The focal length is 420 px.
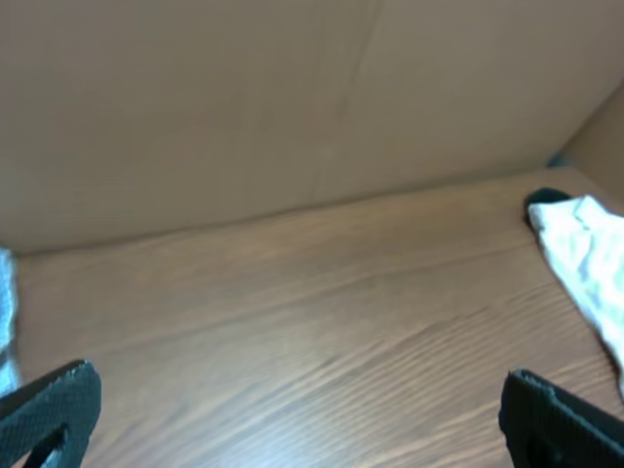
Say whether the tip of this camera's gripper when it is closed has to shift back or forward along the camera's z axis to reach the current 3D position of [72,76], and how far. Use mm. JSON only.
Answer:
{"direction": "forward", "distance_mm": 293}

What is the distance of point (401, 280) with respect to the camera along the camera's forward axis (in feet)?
2.103

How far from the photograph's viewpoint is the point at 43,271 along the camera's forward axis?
1.742 ft

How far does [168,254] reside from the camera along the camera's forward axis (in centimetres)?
58.8

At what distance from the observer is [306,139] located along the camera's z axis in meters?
0.584

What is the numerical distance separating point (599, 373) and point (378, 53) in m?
0.531

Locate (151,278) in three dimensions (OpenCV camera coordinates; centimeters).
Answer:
(-21.3, 5.9, 55.6)

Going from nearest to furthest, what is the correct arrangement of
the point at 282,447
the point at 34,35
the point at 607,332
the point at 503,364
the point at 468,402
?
the point at 34,35
the point at 282,447
the point at 468,402
the point at 503,364
the point at 607,332

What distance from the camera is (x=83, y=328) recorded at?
490mm

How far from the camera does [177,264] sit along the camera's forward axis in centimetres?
57.9

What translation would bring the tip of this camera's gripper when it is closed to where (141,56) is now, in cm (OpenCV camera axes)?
(-16.2, -20.5, 30.6)

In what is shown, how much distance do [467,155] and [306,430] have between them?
1.908 ft

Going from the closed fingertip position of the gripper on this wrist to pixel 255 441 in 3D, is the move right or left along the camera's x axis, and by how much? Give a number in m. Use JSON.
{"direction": "left", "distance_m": 0.057}

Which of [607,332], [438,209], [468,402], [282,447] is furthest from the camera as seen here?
[438,209]

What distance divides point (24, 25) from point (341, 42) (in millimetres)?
310

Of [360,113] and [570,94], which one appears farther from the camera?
[570,94]

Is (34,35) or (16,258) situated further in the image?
(16,258)

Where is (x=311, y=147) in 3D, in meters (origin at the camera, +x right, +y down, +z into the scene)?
(-0.001, -0.123, 0.600)

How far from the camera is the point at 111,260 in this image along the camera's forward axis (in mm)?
562

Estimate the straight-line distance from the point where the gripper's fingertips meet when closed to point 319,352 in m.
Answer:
0.449

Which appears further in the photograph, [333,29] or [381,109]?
[381,109]

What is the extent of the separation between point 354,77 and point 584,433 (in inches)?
20.34

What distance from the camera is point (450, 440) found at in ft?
1.588

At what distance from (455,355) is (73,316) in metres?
0.487

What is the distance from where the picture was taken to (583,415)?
0.233 ft

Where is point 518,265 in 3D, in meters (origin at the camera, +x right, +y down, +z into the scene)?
(0.346, 0.053, 0.714)

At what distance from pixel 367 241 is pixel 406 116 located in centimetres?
20.1
